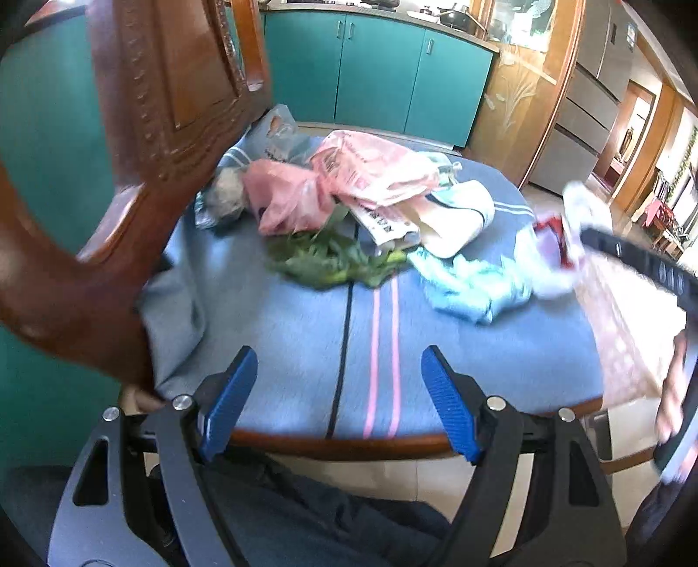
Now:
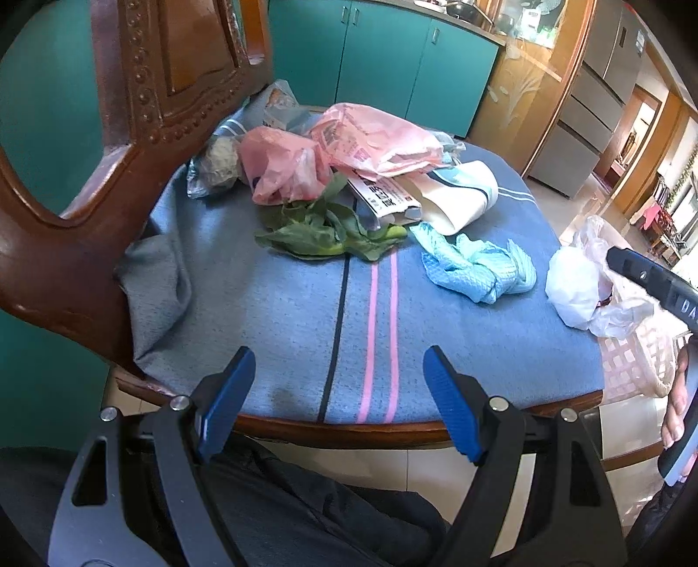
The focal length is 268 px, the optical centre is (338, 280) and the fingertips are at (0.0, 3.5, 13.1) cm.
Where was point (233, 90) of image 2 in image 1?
[235, 119]
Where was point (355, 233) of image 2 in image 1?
[357, 260]
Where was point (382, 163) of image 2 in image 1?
[381, 191]
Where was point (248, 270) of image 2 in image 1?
[259, 298]
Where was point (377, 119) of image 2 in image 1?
[374, 146]
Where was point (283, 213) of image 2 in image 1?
[289, 243]
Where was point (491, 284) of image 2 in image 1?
[486, 306]
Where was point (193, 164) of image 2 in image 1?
[201, 196]
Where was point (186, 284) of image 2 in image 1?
[201, 313]
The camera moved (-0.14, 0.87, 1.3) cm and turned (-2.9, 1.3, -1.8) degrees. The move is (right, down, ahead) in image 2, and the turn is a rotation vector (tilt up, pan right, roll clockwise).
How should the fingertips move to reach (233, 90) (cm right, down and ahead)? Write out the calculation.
Match in image 1: (235, 119)
Lens distortion: too large to triangulate
Estimated depth ≈ 20.1 cm
Right of the camera ≈ -10.4 cm
Down from the camera ≈ -18.9 cm
From the fingertips = (right, down, depth) - fingertips = (-10.4, -18.9, 20.1) - (0.0, 3.5, 13.1) = (-10.4, -22.4, 7.0) cm
Would closing now pinch that exact spot? no
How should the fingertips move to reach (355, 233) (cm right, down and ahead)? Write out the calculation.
Match in image 1: (357, 260)
Lens distortion: small
Without the rotation = (357, 260) rotated by (2.9, -1.3, 1.8) degrees = (352, 247)
Disparity in y = 247 - 233 = 14 px
Pixels from centre = 247 - 280 = -33 px
Depth = (focal length · move down - pixels from centre · move ahead) / disparity = (268 · 0.87 - (-33) · 1.3) / 14 = (233.16 - (-42.9)) / 14 = 276.06 / 14 = 19.7 cm
Right of the camera = (x - centre x) · depth / focal length = (355 - 338) · 19.7 / 268 = 1.2 cm
Down from the camera = (y - centre y) · depth / focal length = (233 - 280) · 19.7 / 268 = -3.5 cm
From the fingertips = (right, down, depth) - fingertips = (1.2, -3.5, 19.7) - (0.0, 3.5, 13.1) = (1.2, -7.0, 6.6) cm
Would closing now pinch that exact spot? no
